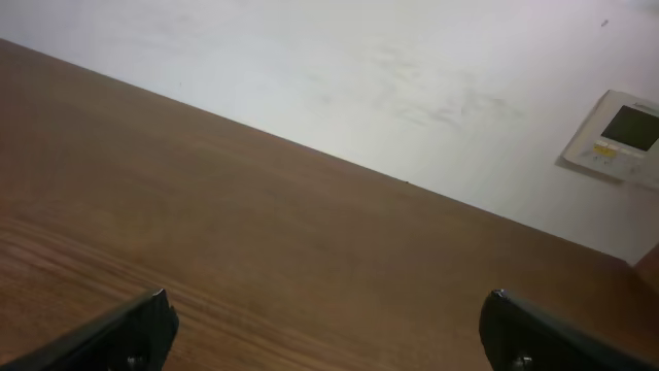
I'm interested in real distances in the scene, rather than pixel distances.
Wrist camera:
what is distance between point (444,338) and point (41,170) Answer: about 0.46 m
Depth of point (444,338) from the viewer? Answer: about 0.33 m
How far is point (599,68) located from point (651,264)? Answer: about 0.38 m
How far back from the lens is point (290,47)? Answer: about 0.56 m
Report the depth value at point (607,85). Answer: about 0.51 m
